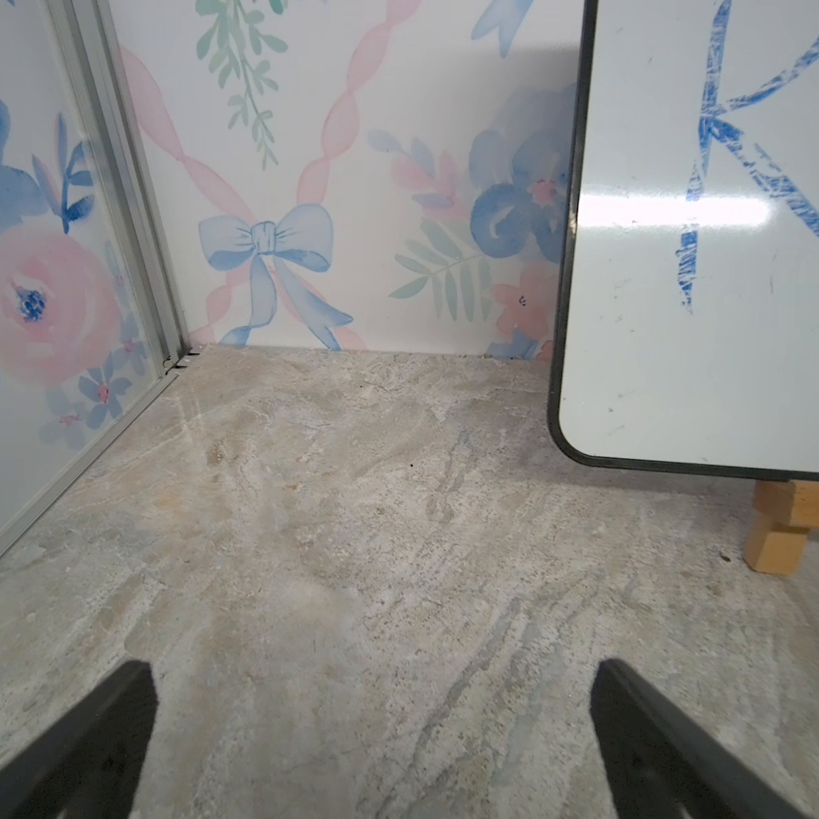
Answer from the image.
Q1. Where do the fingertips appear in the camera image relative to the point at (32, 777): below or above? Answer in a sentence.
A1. The fingertips appear above the point at (32, 777) in the camera image.

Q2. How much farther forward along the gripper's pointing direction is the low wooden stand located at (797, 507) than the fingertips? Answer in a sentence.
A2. The low wooden stand located at (797, 507) is 0.109 metres ahead.

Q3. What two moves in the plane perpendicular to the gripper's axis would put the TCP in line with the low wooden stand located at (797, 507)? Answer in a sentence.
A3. The in-plane displacement from the gripper axis to the low wooden stand located at (797, 507) amounts to 0.196 metres right and 0.044 metres down.

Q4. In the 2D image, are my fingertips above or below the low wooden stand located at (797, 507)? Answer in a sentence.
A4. In the 2D image, the fingertips are below the low wooden stand located at (797, 507).

